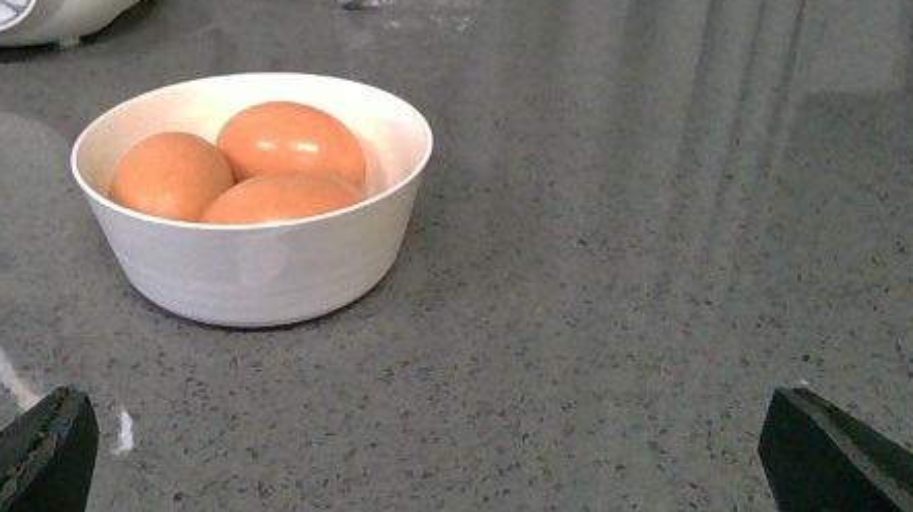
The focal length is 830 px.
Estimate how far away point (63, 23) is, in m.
0.471
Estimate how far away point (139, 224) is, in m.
0.230
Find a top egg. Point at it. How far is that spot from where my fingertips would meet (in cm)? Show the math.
Where the fingertips would meet: pixel (411, 411), depth ≈ 10.0 cm
Top egg: pixel (277, 135), depth ≈ 29.3 cm
Ahead = object depth - fingertip depth = 29.3 - 10.0 = 19.3 cm
Right of the fingertips ≈ -3.2 cm
Down from the fingertips ≈ -5.5 cm
Total distance = √(ahead² + right² + down²) = √(19.3² + (-3.2)² + (-5.5)²) = 20.3 cm
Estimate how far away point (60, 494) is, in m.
0.089
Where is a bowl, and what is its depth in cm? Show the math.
Location: (277, 273)
Opposite edges: (89, 200), (414, 200)
Span in pixels = 414 - 89 = 325 px
Real span ≈ 9.6 cm
Depth = focal length · real span / span in pixels = 830 · 9.6 / 325 = 24.5 cm
